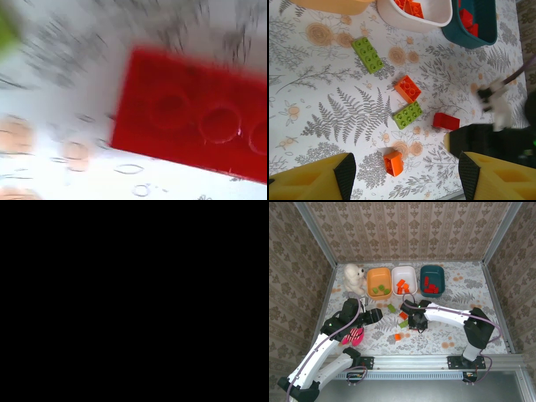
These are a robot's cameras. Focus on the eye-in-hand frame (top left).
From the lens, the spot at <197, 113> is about 11 centimeters away.
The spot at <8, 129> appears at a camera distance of 13 centimeters.
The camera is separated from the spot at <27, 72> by 13 centimeters.
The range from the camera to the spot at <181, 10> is 12 centimeters.
